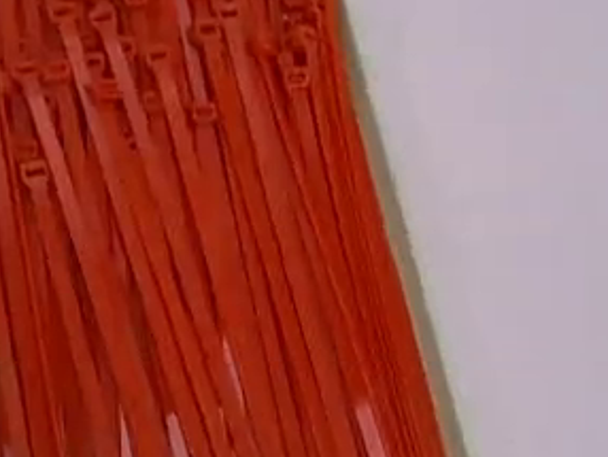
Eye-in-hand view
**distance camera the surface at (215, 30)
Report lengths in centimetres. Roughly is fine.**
30 cm.

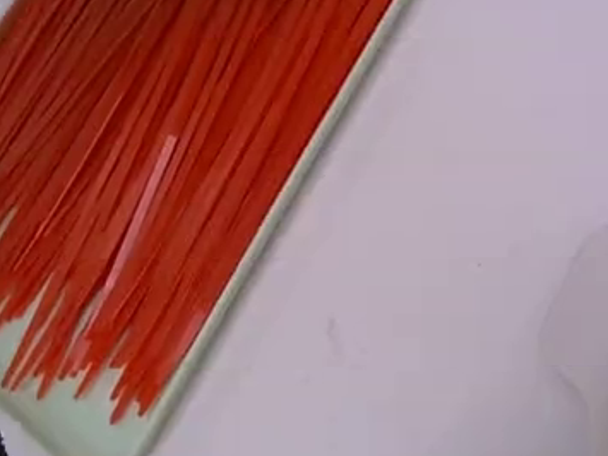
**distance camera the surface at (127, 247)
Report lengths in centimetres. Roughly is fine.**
36 cm.

